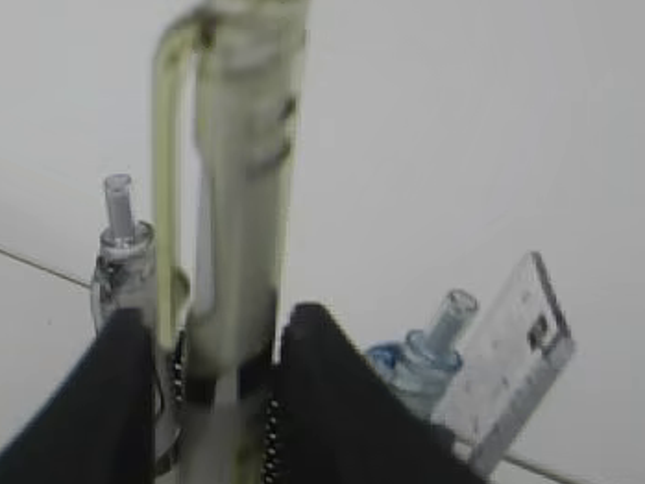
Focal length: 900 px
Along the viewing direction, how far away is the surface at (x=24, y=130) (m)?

roughly 0.397 metres

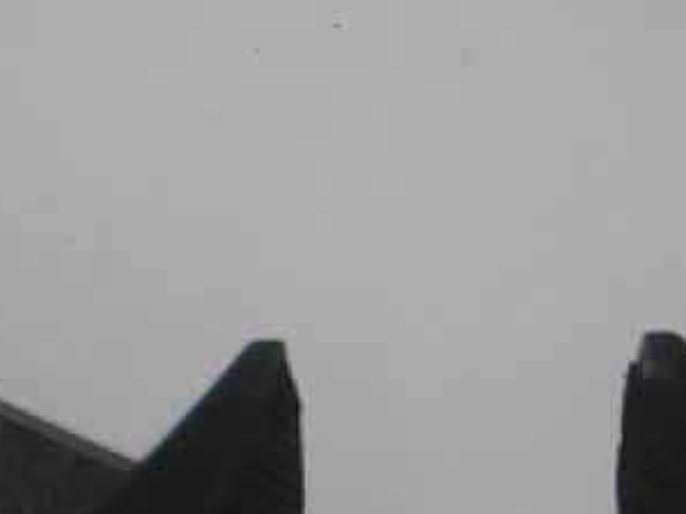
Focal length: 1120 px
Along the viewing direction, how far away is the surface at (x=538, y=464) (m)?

roughly 0.349 metres

